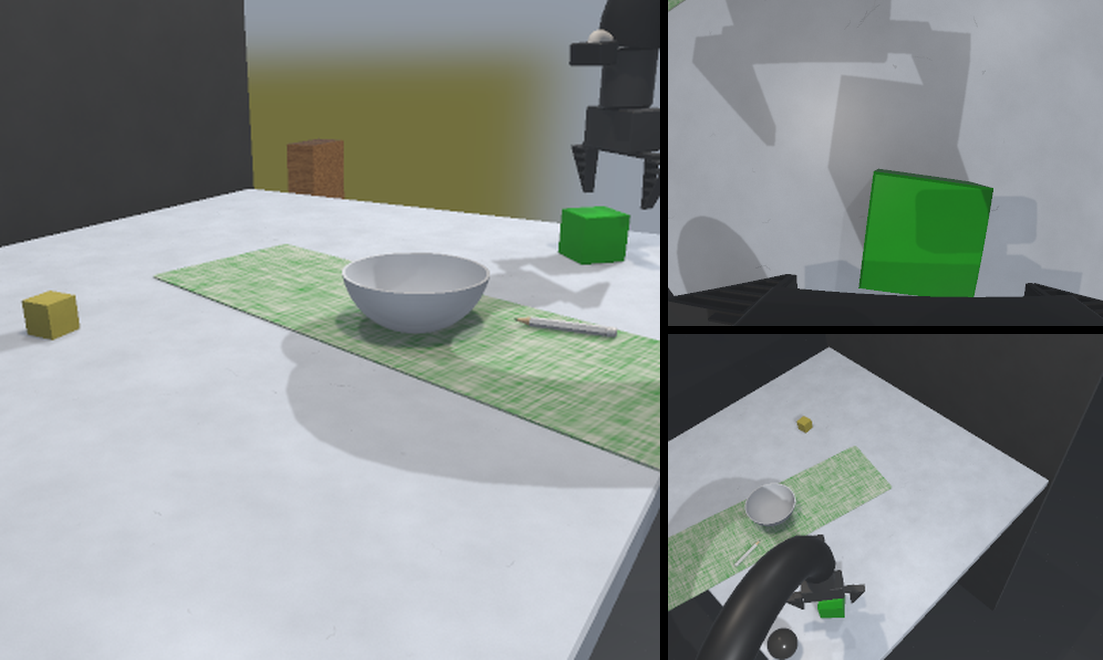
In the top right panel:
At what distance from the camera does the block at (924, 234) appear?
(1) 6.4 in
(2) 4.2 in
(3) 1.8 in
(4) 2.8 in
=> 1
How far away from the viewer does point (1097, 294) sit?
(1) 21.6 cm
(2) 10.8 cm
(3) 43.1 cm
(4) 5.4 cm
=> 1
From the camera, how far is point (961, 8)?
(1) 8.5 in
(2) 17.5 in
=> 1
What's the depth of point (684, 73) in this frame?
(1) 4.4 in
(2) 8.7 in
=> 2
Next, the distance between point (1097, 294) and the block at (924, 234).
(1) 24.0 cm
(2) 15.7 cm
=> 2
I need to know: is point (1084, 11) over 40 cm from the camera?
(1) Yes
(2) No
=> 2
